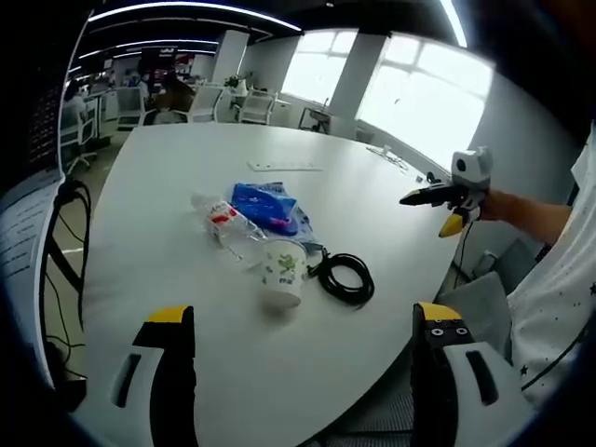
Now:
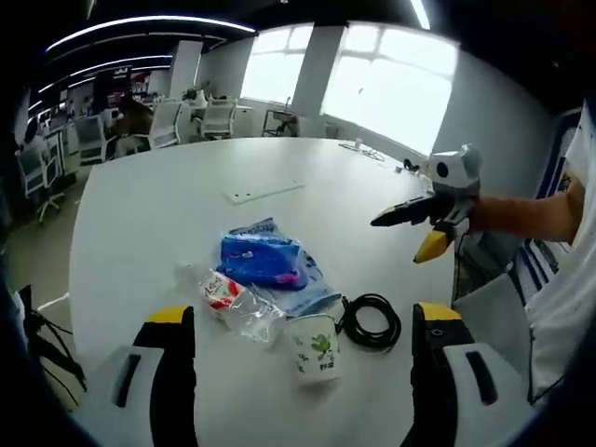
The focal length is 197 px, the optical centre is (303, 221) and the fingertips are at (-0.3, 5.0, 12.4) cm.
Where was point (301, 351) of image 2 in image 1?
[268, 264]
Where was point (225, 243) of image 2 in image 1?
[237, 187]
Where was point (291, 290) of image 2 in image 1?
[281, 234]
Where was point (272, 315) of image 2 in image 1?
[258, 240]
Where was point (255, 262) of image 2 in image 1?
[258, 205]
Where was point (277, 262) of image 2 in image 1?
[275, 209]
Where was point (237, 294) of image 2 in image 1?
[235, 215]
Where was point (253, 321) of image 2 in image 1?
[242, 242]
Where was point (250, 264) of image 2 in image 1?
[253, 206]
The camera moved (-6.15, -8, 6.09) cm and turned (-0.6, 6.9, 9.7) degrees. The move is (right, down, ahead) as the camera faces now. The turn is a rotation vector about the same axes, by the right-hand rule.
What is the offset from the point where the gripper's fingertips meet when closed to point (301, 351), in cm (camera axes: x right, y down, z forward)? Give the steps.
Match in image 1: (268, 264)
Lens distortion: too large to triangulate
Depth ≈ 18.2 cm
Right of the camera ≈ -0.2 cm
Down from the camera ≈ 14.3 cm
From the fingertips = (right, down, depth) - fingertips = (-0.2, 14.3, 18.2) - (-0.3, 5.0, 12.4) = (0.1, 9.3, 5.8) cm
If I closed now, would that point be between the fingertips? no
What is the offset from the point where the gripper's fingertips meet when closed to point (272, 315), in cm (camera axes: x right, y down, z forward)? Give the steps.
Match in image 1: (258, 240)
Lens distortion: too large to triangulate
Depth ≈ 21.7 cm
Right of the camera ≈ -3.8 cm
Down from the camera ≈ 11.4 cm
From the fingertips = (right, down, depth) - fingertips = (-3.8, 11.4, 21.7) - (-0.3, 5.0, 12.4) = (-3.5, 6.4, 9.3) cm
If I closed now, would that point be between the fingertips? no
